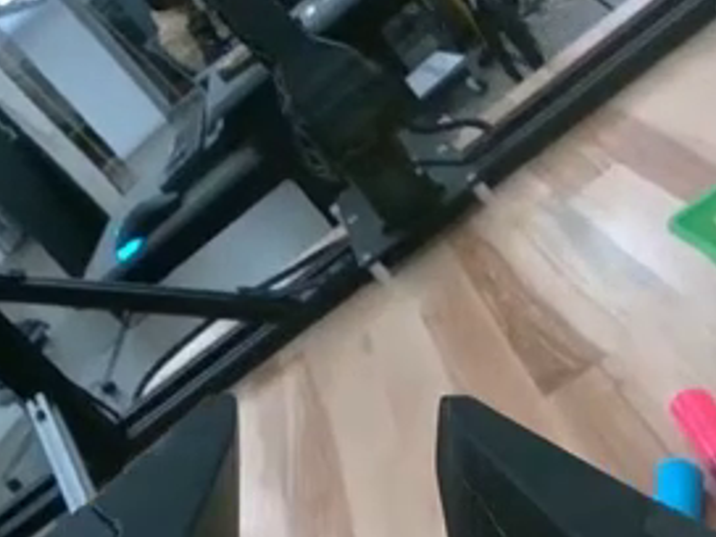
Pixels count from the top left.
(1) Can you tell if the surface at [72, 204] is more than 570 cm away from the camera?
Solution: no
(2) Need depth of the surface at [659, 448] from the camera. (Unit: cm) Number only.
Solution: 39.5
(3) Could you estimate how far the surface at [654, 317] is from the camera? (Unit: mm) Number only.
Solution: 470
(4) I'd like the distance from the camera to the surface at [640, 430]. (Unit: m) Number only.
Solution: 0.410
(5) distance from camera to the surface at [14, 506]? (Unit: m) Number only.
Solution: 0.822
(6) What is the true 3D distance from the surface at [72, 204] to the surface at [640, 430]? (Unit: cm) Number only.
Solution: 416.8
